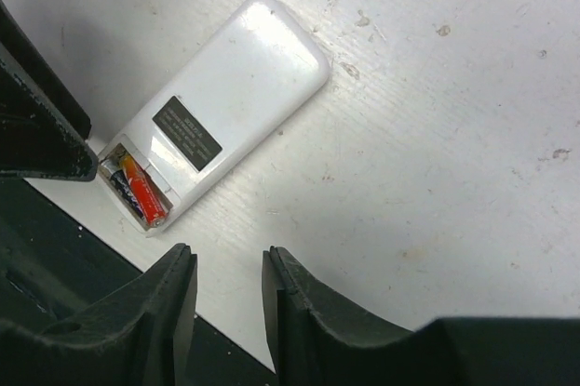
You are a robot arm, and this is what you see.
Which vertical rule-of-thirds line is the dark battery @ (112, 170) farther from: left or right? right
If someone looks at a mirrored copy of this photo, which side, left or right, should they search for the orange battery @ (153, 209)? right
